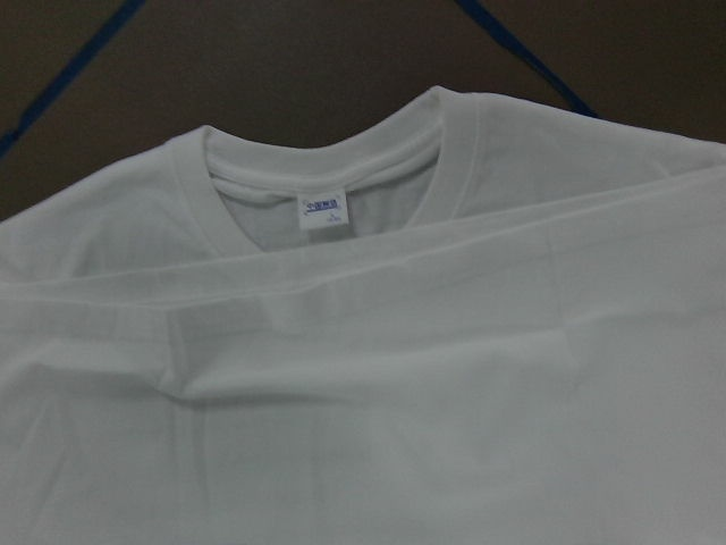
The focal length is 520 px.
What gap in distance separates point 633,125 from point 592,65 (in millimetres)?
44

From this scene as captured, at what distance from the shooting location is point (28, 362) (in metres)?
0.341

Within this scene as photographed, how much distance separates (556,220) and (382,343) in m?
0.129

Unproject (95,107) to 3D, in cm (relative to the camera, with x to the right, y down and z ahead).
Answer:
(-17.6, -10.7, 34.2)

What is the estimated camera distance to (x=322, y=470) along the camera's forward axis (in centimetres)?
32.0

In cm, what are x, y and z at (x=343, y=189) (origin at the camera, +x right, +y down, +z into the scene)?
(-1.3, -5.1, 32.7)

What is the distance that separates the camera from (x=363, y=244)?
32.6 centimetres

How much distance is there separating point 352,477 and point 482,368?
10.3 cm

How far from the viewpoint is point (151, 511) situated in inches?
12.97

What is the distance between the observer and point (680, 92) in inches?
12.41

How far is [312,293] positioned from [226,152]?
0.344ft

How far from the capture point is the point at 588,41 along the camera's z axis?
0.321 metres

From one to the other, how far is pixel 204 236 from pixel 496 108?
199 mm

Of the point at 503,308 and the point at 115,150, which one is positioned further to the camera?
the point at 115,150

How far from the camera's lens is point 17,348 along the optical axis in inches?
13.46

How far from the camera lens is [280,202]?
1.084 ft

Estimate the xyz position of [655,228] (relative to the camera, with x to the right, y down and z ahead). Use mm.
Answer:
(172, -25, 311)

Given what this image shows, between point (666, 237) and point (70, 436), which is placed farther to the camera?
point (70, 436)

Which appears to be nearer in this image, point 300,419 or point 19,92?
point 300,419

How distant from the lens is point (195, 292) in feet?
1.095

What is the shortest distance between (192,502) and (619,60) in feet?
1.243
